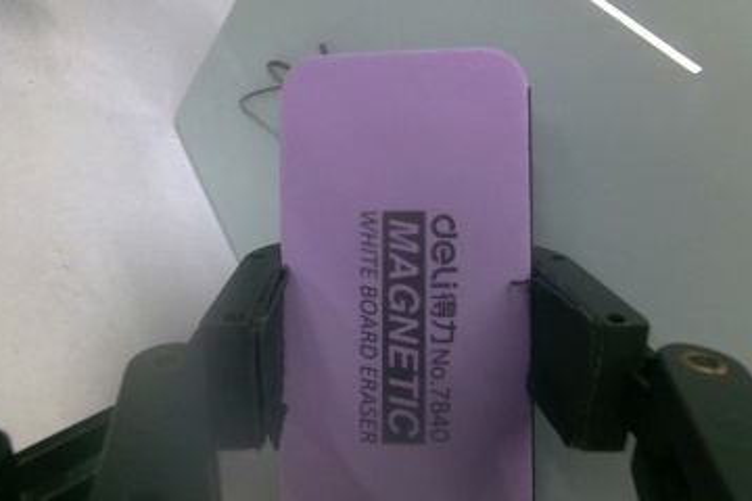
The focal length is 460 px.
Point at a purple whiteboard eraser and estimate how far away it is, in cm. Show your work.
Location: (406, 149)
Edge pixels: (291, 275), (529, 275)
Size in the image = 529 - 291 = 238 px
True size ≈ 4.5 cm
Depth = focal length × true size / size in the image = 460 × 4.5 / 238 = 8.7 cm
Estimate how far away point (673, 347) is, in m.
0.067
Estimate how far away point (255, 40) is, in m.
0.174
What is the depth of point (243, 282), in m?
0.085
